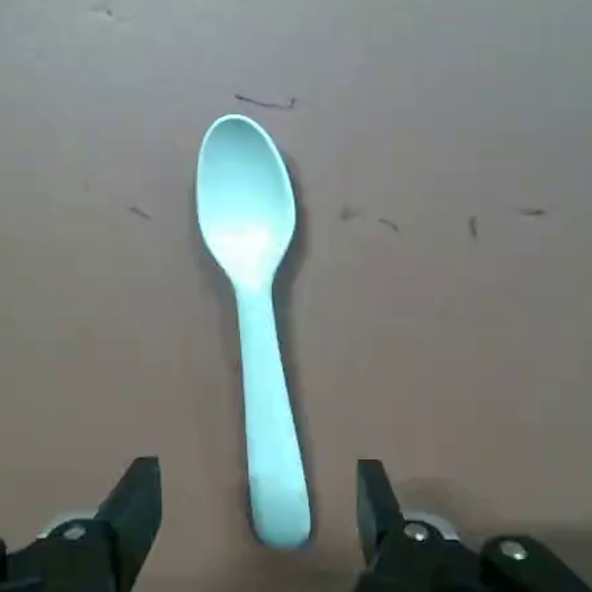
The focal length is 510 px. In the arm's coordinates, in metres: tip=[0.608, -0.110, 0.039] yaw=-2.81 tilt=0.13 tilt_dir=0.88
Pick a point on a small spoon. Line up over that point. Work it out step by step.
Small spoon: at (252, 311)
Going straight down, the gripper lands at: (271, 443)
Gap right in the image ≈ -0.006 m
Gap up in the image ≈ 0.047 m
Image right, in the arm's axes = (cos(yaw), sin(yaw)) = (cos(-2.81), sin(-2.81)) = (-0.946, -0.326)
Image up, in the arm's axes = (-sin(yaw), cos(yaw)) = (0.326, -0.946)
Move = gap right × image right + gap up × image up = -0.006 × (-0.946, -0.326) + 0.047 × (0.326, -0.946) = (0.021, -0.043) m
Target = tip + move = (0.608, -0.110) + (0.021, -0.043) = (0.629, -0.153) m
Length of the move = √(0.021² + (-0.043)²) = 0.048 m
Lined up before moving (within 0.02 m)? 0.048 ≥ 0.02, so no
